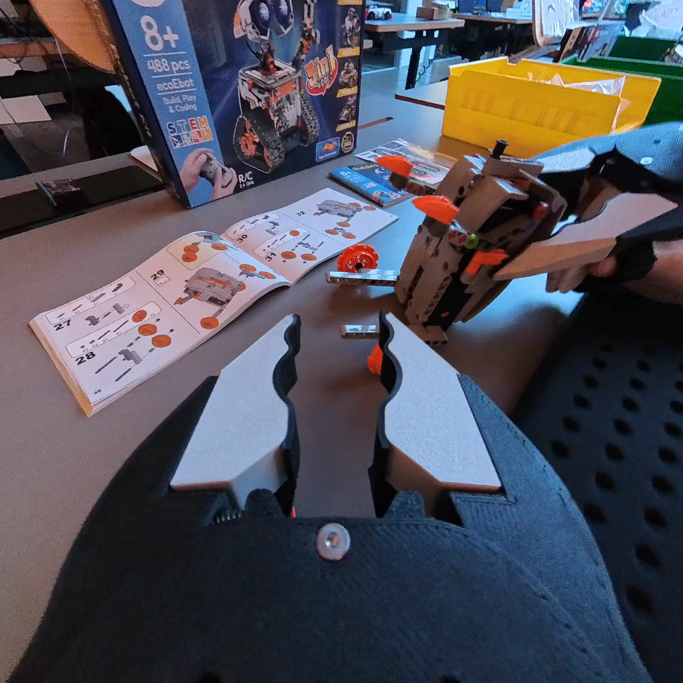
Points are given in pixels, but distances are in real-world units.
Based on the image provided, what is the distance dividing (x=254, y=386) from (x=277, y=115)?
1.417ft

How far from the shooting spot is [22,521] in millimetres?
153

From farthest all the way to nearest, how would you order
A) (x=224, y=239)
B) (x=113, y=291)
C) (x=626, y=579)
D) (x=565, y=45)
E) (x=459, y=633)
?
(x=565, y=45)
(x=224, y=239)
(x=113, y=291)
(x=626, y=579)
(x=459, y=633)

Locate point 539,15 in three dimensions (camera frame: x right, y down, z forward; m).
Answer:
(0.630, -1.039, 0.913)

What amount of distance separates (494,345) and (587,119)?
17.48 inches

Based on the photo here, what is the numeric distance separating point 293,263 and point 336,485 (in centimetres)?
21.3

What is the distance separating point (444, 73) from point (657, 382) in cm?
575.1

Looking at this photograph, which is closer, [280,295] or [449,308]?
[449,308]

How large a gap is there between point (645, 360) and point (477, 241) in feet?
0.548

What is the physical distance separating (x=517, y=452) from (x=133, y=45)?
0.417 meters

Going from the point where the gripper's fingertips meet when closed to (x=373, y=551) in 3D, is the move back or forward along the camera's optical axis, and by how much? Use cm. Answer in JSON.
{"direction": "back", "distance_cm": 10.4}

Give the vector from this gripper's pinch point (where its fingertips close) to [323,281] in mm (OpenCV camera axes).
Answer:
(-17, -46, 135)

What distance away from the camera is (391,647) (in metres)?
0.039

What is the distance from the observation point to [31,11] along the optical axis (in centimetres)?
107.0

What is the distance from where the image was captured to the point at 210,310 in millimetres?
248

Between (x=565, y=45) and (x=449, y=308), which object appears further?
(x=565, y=45)

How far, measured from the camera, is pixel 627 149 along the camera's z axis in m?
0.192

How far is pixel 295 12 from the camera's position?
32.9cm

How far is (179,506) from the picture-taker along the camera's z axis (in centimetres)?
5.9

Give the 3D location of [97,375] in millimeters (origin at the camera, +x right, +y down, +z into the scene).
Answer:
(-178, 25, 209)

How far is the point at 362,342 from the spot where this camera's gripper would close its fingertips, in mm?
90

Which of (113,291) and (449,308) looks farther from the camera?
(113,291)

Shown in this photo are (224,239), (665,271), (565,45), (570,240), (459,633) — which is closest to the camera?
(459,633)

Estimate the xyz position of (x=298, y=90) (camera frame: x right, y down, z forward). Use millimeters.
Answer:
(-57, -333, 381)

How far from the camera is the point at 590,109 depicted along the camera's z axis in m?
0.414

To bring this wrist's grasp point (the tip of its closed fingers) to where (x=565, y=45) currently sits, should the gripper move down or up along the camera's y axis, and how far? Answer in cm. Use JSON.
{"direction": "up", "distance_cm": 92.6}

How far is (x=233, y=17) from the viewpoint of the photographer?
11.59 inches
